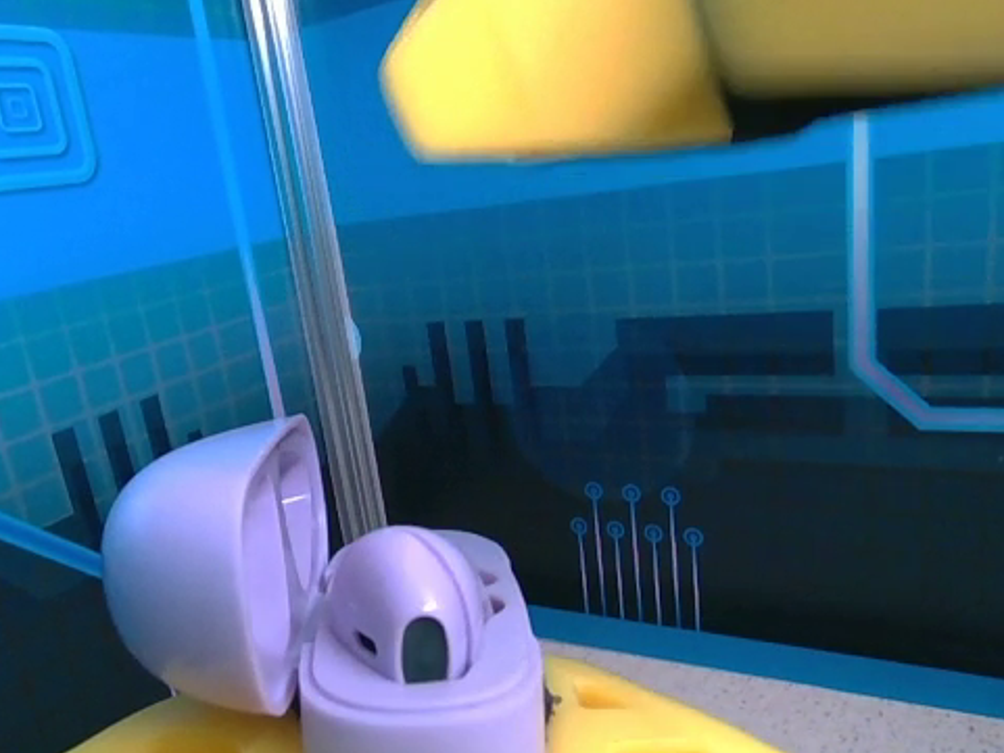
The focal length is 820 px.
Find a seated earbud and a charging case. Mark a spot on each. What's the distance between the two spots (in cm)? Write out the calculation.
Seated earbud: at (418, 639), depth ≈ 6.2 cm
Charging case: at (420, 745), depth ≈ 5.8 cm
Offset in the image plane ≈ 0.6 cm
Depth offset = 6.2 − 5.8 = 0.4 cm
Distance = √(offset in the image plane² + depth offset²) = √(0.6² + 0.4²) = 0.7 cm
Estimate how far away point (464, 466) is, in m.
0.849
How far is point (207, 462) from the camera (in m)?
0.070
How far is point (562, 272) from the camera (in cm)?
72.6
